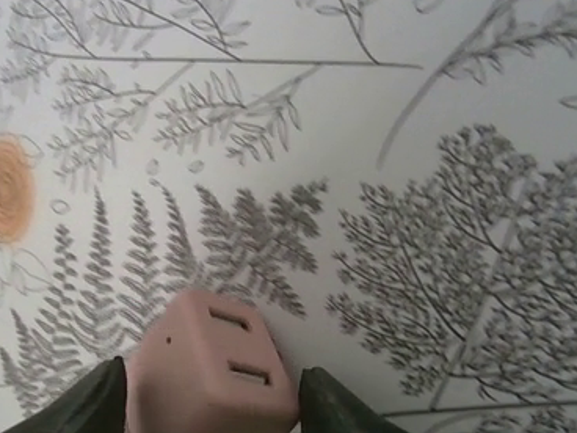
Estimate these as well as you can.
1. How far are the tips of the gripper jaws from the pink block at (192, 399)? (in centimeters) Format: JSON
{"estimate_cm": 1.7}
